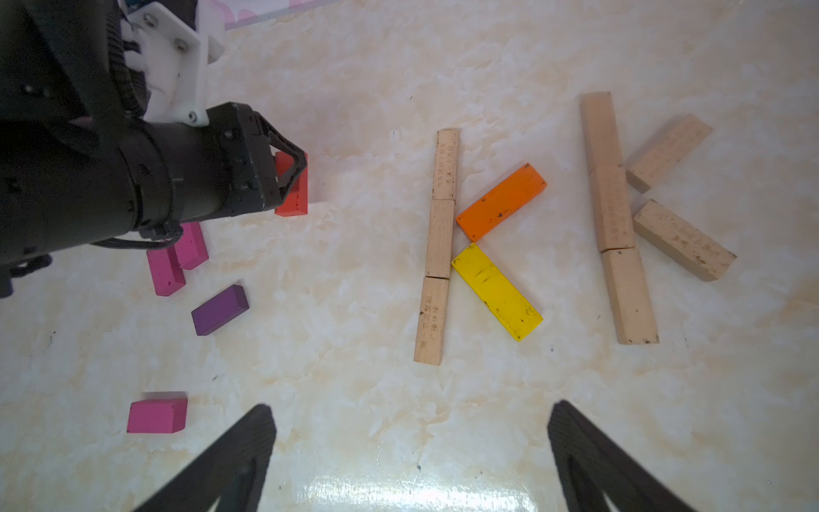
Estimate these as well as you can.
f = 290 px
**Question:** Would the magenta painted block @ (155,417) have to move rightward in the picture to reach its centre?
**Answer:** Yes.

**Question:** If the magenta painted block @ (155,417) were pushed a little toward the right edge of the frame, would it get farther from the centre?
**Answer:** No.

